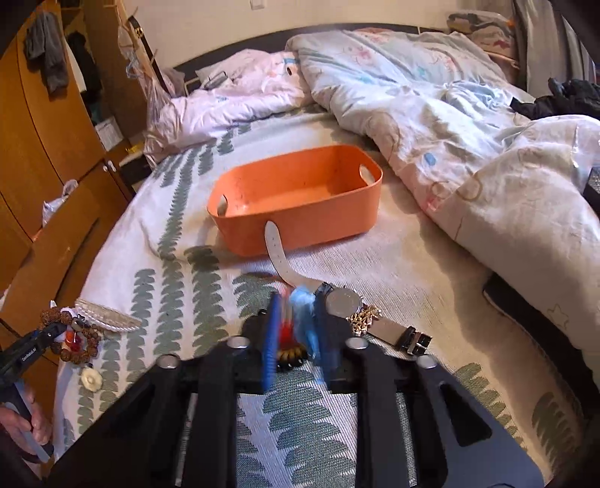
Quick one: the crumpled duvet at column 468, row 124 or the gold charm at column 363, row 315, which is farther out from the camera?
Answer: Farther: the crumpled duvet
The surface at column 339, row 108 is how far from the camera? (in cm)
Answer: The surface at column 339, row 108 sits about 51.6 centimetres away.
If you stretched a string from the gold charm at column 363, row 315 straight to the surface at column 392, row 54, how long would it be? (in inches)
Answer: Approximately 42.1 inches.
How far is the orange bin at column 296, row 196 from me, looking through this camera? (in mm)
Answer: About 348 millimetres from the camera.
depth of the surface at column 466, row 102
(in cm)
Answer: About 40.2 centimetres from the camera.
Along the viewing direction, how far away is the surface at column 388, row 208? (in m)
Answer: It's 0.281 metres away.
